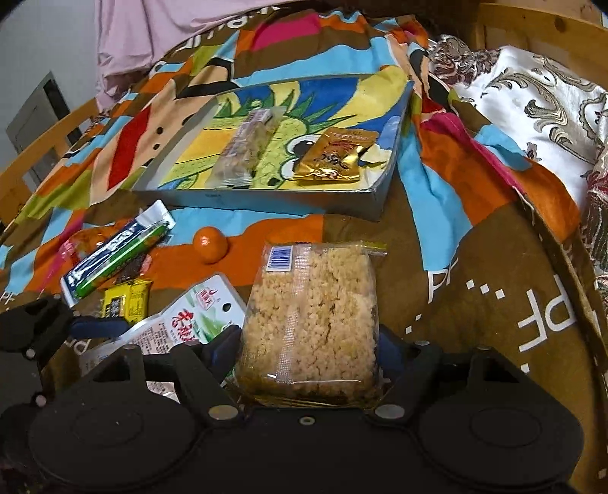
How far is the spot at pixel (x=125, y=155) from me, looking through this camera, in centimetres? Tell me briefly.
42.5 cm, roughly.
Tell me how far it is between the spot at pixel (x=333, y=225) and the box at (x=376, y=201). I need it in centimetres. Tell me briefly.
It comes to 3.9 cm.
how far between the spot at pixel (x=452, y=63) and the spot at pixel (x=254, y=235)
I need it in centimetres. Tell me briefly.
Estimated: 42.3 cm.
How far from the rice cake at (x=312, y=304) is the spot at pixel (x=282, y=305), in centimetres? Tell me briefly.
My estimate is 1.4 cm.
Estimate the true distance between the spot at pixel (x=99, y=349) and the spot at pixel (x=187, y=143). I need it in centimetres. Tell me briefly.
Estimated: 36.2 cm.
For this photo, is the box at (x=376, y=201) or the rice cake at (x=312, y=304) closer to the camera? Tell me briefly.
Looks like the rice cake.
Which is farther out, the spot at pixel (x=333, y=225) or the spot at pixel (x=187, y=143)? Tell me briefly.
The spot at pixel (x=187, y=143) is deeper.
